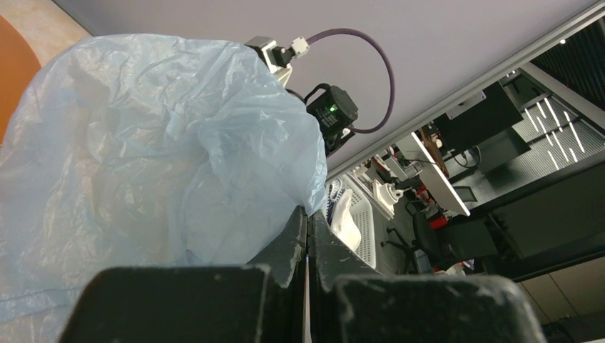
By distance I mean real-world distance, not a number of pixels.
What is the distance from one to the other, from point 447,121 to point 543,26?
342 mm

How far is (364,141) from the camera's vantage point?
0.93 meters

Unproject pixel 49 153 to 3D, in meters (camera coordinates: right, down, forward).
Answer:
(-0.137, -0.010, 0.161)

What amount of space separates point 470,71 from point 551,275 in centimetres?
385.7

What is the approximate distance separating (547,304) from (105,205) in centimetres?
488.8

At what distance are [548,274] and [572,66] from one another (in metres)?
2.66

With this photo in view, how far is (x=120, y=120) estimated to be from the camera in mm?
169

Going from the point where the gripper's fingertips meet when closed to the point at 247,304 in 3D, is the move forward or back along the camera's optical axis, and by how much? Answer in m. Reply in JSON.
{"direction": "back", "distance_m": 0.118}

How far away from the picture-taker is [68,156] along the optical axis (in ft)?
0.54

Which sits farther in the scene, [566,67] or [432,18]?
[566,67]

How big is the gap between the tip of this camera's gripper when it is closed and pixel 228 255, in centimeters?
4.6

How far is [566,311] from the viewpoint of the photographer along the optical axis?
3689 millimetres

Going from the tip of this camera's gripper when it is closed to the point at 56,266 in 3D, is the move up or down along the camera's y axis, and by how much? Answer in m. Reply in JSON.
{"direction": "down", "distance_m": 0.028}

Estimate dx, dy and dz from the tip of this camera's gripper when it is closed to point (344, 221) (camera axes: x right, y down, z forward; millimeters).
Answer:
(129, 154, 916)

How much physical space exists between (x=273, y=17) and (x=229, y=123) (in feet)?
2.17

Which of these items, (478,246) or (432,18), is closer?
(432,18)

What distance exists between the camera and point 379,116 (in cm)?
86.8

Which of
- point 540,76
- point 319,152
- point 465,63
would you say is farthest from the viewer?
point 540,76

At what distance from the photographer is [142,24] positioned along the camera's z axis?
0.77 meters

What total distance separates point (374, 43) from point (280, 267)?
0.75 metres

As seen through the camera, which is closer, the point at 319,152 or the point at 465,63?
the point at 319,152

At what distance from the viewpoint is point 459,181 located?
4786 mm

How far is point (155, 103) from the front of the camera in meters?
0.17

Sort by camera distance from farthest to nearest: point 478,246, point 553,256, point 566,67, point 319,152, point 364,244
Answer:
1. point 566,67
2. point 553,256
3. point 478,246
4. point 364,244
5. point 319,152

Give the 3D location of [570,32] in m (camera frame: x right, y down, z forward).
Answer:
(0.597, -0.316, 0.693)

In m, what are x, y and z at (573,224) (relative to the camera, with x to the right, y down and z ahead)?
(3.243, 0.646, 3.708)

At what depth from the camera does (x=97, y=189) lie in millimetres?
164
